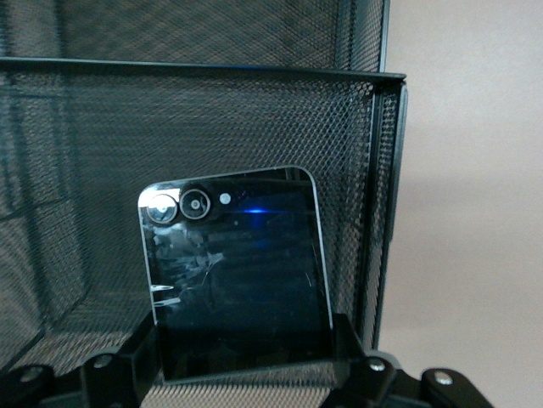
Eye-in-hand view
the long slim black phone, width 72mm
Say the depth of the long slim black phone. I'd estimate 133mm.
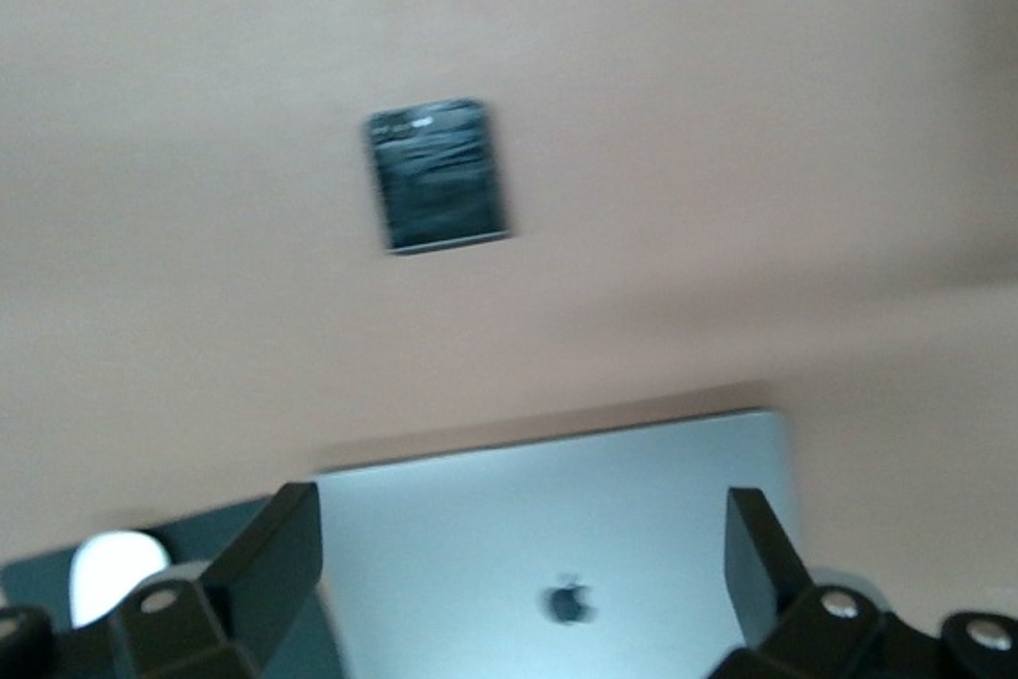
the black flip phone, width 73mm
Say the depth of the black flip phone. I'd estimate 418mm.
